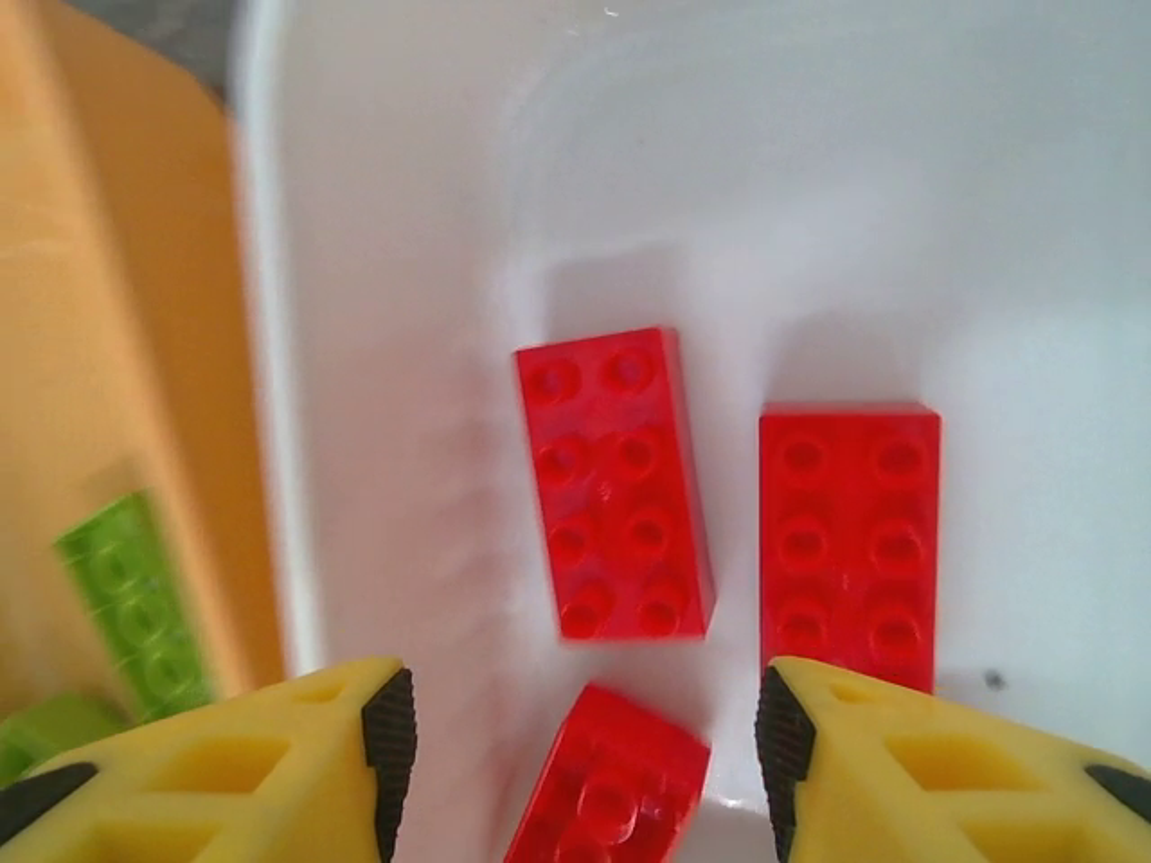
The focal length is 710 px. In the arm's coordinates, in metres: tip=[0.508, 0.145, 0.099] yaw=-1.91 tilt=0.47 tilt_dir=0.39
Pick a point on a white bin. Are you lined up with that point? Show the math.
White bin: at (360, 180)
Spot straight below the gripper: (666, 576)
Offset right in the image ≈ -0.047 m
Offset up in the image ≈ 0.074 m
Image right, in the arm's axes = (cos(yaw), sin(yaw)) = (cos(-1.91), sin(-1.91)) = (-0.333, -0.943)
Image up, in the arm's axes = (-sin(yaw), cos(yaw)) = (0.943, -0.333)
Move = offset right × image right + offset up × image up = -0.047 × (-0.333, -0.943) + 0.074 × (0.943, -0.333) = (0.085, 0.020) m
Target = tip + move = (0.508, 0.145) + (0.085, 0.020) = (0.593, 0.165) m
Length of the move = √(0.085² + 0.020²) = 0.087 m
Lined up (within 0.02 m)? 0.087 ≥ 0.02, so no
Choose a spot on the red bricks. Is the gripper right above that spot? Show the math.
Red bricks: at (612, 482)
Spot straight below the gripper: (666, 576)
Offset right in the image ≈ -0.011 m
Offset up in the image ≈ 0.018 m
Image right, in the arm's axes = (cos(yaw), sin(yaw)) = (cos(-1.91), sin(-1.91)) = (-0.333, -0.943)
Image up, in the arm's axes = (-sin(yaw), cos(yaw)) = (0.943, -0.333)
Move = offset right × image right + offset up × image up = -0.011 × (-0.333, -0.943) + 0.018 × (0.943, -0.333) = (0.021, 0.004) m
Target = tip + move = (0.508, 0.145) + (0.021, 0.004) = (0.529, 0.149) m
Length of the move = √(0.021² + 0.004²) = 0.021 m
Lined up (within 0.02 m)? 0.021 ≥ 0.02, so no
